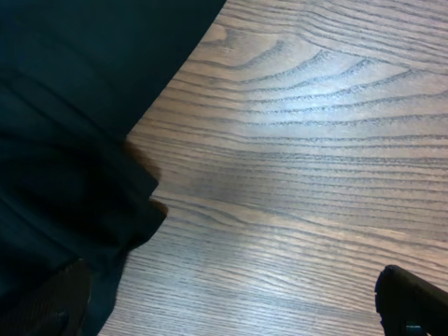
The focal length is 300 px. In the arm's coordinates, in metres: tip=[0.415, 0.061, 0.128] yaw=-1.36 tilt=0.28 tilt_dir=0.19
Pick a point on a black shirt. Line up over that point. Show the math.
Black shirt: at (20, 140)
Spot straight below the gripper: (232, 183)
Offset right in the picture ≈ -0.135 m
Offset up in the picture ≈ 0.033 m
Picture right, in the arm's axes = (cos(yaw), sin(yaw)) = (cos(-1.36), sin(-1.36)) = (0.209, -0.978)
Picture up, in the arm's axes = (-sin(yaw), cos(yaw)) = (0.978, 0.209)
Move = offset right × picture right + offset up × picture up = -0.135 × (0.209, -0.978) + 0.033 × (0.978, 0.209) = (0.004, 0.139) m
New position = tip + move = (0.415, 0.061) + (0.004, 0.139) = (0.419, 0.200) m
Distance to move = √(0.004² + 0.139²) = 0.139 m
Lined up to begin with (within 0.02 m)? 0.139 ≥ 0.02, so no
